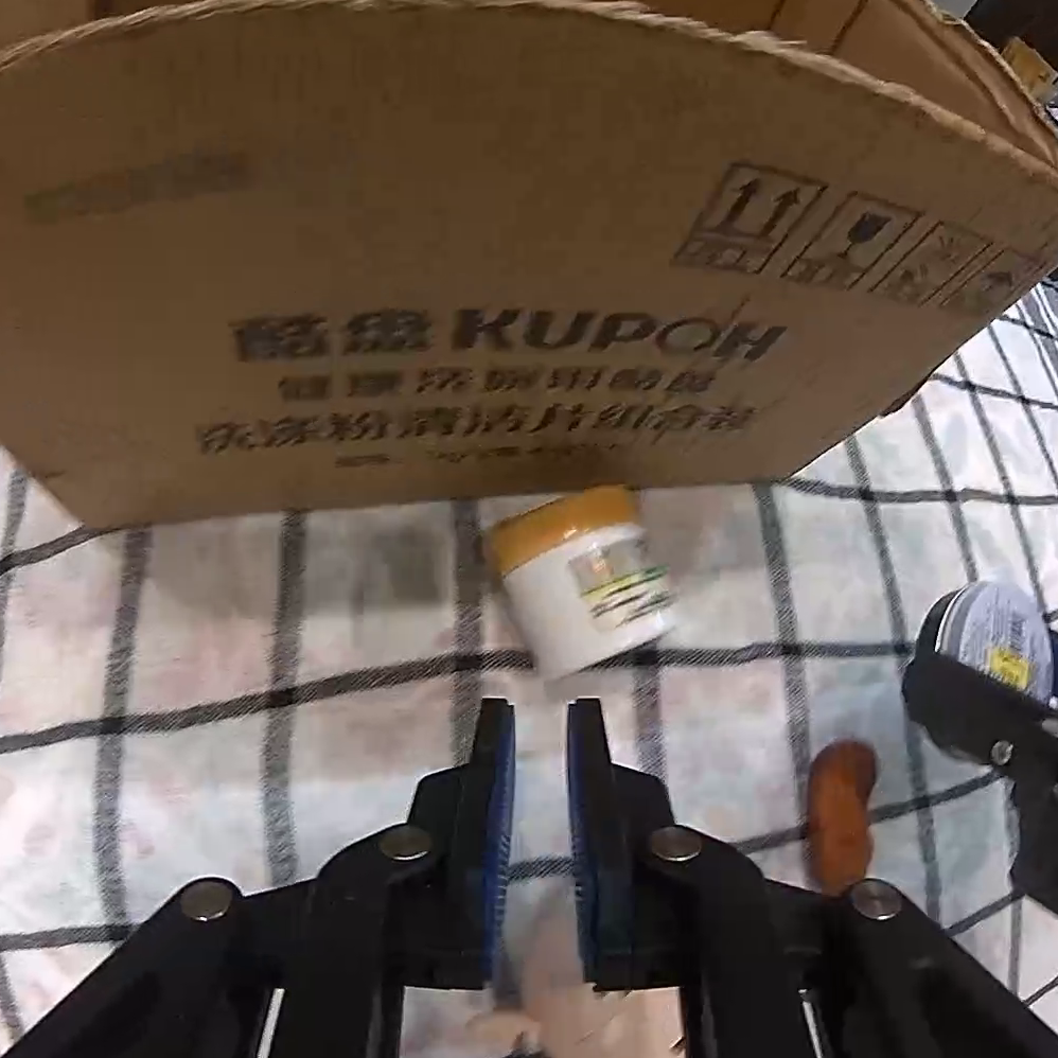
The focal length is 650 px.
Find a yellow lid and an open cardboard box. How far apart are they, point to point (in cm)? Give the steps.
Yellow lid: at (566, 526), depth ≈ 16.2 cm
Open cardboard box: at (382, 260), depth ≈ 8.7 cm
Offset across the image ≈ 4.6 cm
Depth offset = 16.2 - 8.7 = 7.5 cm
Distance = sqrt(offset across the image^2 + depth offset^2) = sqrt(4.6^2 + 7.5^2) = 8.8 cm
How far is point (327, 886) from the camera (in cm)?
7.1
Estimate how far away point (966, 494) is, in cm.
24.5
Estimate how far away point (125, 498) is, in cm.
14.5
